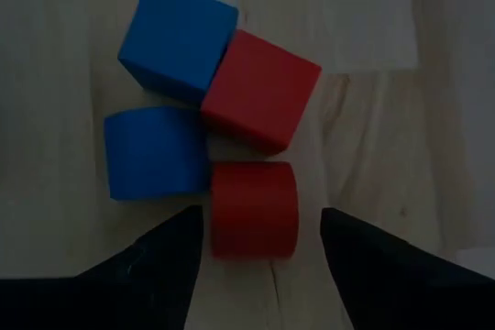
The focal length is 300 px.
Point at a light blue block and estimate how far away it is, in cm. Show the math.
Location: (181, 28)
Edges: (131, 24), (220, 60)
Size in the image = √((220 − 131)² + (60 − 24)²) = 96 px
True size ≈ 3.2 cm
Depth = focal length × true size ÷ size in the image = 300 × 3.2 ÷ 96 = 10.0 cm
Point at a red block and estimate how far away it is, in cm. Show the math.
Location: (256, 100)
Edges: (216, 74), (302, 114)
Size in the image = √((302 − 216)² + (114 − 74)²) = 95 px
True size ≈ 3.1 cm
Depth = focal length × true size ÷ size in the image = 300 × 3.1 ÷ 95 = 9.8 cm
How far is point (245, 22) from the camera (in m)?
0.128
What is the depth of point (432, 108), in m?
0.129
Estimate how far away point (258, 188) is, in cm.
10.5
